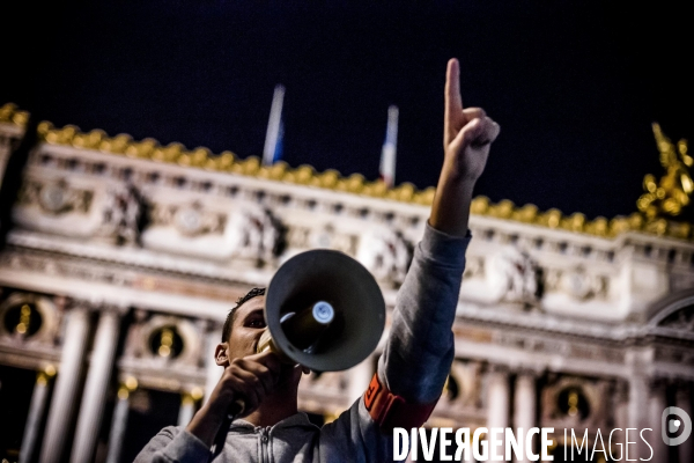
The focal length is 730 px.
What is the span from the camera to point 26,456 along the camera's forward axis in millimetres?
16047

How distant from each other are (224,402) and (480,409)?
17.2 metres

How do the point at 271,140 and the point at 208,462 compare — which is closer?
the point at 208,462

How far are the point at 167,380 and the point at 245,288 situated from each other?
2.91 m

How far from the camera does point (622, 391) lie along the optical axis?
62.3 ft

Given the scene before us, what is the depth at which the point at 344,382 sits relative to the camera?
1834cm

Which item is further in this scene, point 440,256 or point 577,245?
point 577,245

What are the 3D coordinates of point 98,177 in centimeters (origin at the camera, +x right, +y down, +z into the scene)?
(-651, -141, 1912)

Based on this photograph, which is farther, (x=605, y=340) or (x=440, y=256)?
(x=605, y=340)

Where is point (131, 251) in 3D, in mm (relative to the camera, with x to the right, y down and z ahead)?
(-5344, 501, 18047)

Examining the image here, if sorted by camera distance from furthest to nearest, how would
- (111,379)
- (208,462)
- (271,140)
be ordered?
(271,140) → (111,379) → (208,462)

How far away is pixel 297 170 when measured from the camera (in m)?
19.3

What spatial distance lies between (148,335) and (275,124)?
6.86m

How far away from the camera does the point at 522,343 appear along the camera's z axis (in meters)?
18.9

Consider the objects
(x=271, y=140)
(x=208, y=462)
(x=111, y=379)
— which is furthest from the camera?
(x=271, y=140)

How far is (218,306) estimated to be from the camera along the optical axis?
18.1m

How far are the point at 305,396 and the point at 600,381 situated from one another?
7769mm

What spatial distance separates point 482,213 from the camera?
1966cm

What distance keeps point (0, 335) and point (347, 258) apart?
17103 mm

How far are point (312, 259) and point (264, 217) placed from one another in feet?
53.0

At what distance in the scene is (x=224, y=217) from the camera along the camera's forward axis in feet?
63.1

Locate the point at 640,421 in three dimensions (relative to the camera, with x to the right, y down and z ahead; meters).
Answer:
(7.37, 4.78, 18.31)

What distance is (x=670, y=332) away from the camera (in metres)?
18.6
